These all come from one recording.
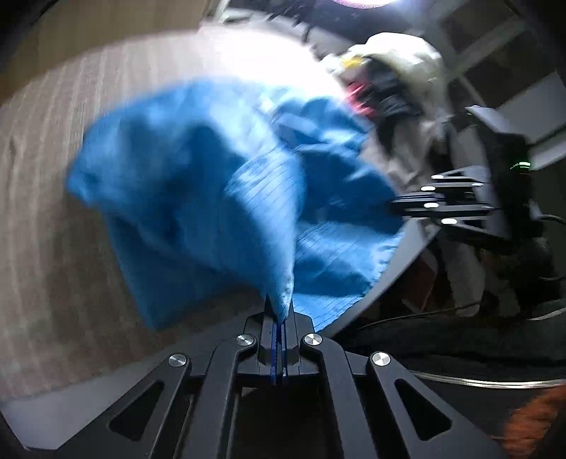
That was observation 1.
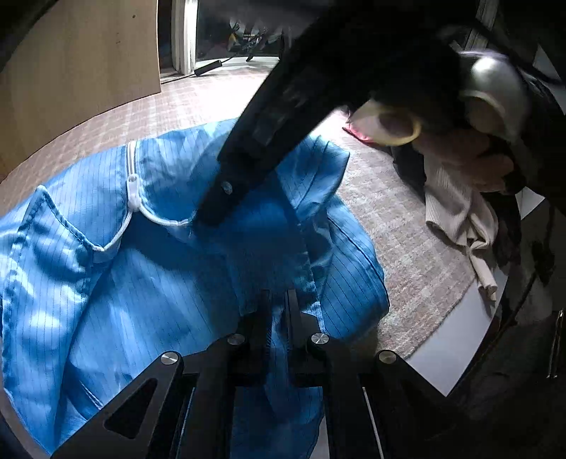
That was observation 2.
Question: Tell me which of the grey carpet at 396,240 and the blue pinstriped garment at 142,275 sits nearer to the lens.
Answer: Closer: the blue pinstriped garment

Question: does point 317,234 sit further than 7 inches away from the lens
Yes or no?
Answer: no

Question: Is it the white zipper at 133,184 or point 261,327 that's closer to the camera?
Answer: The nearer one is point 261,327.

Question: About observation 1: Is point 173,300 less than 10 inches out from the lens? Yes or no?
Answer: yes

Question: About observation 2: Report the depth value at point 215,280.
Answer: Close to 5 inches.

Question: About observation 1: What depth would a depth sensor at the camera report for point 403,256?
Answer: Depth: 14 inches.

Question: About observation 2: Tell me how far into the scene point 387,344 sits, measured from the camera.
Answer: Roughly 5 inches.

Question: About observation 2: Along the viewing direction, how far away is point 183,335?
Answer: Looks like 4 inches.

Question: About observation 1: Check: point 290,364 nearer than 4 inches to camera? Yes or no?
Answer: yes

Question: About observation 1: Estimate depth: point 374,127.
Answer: The camera is 15 inches from point 374,127.

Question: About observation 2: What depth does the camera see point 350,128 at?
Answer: That's 10 inches.

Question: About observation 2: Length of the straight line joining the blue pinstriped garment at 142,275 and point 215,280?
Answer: approx 2 inches

